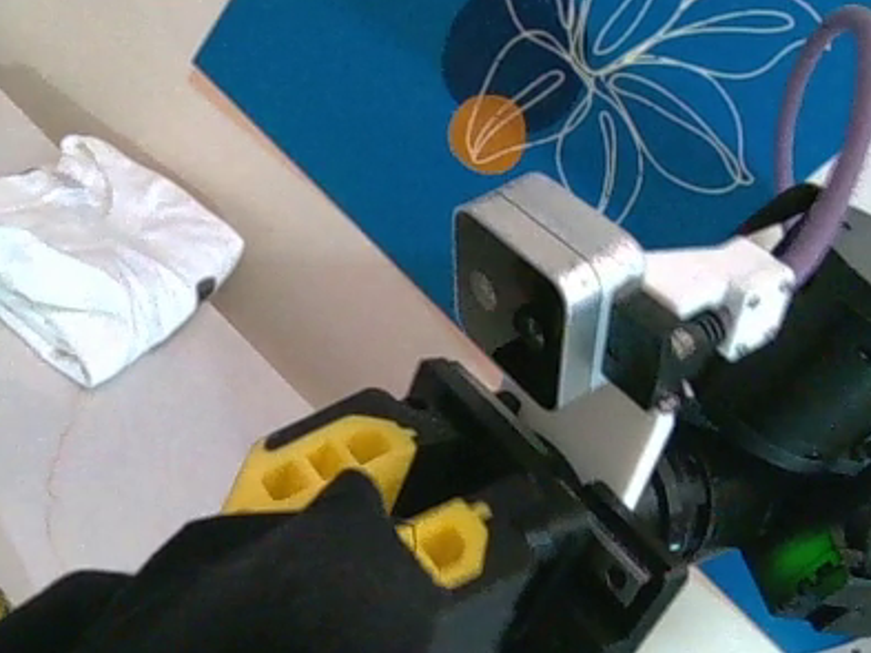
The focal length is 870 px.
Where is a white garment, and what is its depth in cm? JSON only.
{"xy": [87, 251], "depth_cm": 61.4}
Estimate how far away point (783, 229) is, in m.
0.24
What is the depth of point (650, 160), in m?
0.64
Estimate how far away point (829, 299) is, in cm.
22.5
